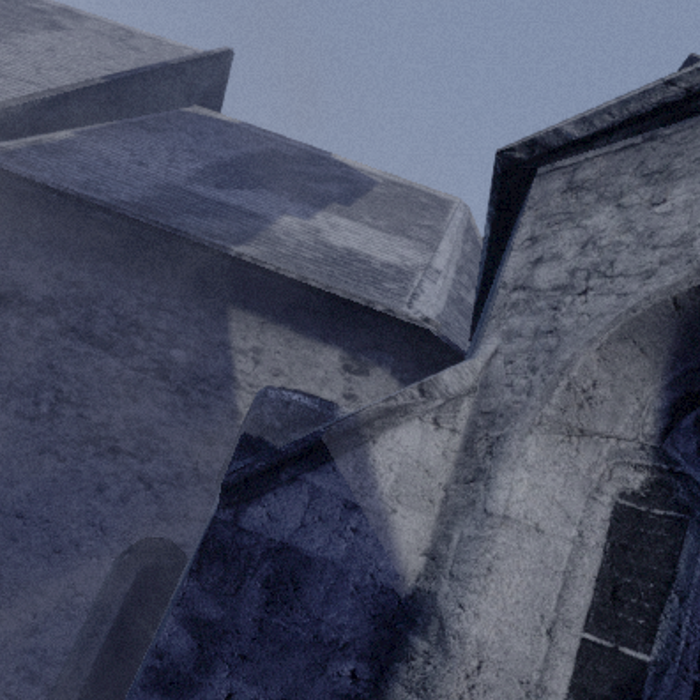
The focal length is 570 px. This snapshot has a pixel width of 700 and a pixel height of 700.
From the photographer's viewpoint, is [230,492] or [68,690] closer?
[230,492]

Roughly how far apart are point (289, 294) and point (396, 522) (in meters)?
4.29

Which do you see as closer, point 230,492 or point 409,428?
point 230,492

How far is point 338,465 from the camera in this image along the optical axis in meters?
2.96

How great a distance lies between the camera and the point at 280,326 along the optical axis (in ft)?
22.0

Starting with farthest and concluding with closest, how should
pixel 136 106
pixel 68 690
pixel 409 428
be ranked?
pixel 136 106
pixel 68 690
pixel 409 428

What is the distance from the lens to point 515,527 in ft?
8.83

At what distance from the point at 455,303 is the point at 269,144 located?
560cm

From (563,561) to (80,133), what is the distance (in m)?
9.15

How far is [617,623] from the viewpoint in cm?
253

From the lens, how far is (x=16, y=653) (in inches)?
213

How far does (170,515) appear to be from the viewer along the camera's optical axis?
5.91 metres

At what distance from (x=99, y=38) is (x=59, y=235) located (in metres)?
7.05

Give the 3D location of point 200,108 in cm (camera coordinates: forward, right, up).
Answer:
(1224, -312, 494)

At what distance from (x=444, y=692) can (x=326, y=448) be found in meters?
1.29

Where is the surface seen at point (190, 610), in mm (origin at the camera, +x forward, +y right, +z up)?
(2630, -782, -1276)

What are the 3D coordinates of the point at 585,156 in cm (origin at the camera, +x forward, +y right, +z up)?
(361, 143, 116)

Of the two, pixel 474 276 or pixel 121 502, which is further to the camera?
pixel 474 276

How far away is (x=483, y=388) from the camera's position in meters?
3.24

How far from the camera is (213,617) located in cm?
265

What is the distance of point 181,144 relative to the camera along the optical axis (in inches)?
387

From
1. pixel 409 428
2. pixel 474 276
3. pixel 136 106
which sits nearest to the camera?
pixel 409 428

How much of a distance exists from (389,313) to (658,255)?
3.36 metres
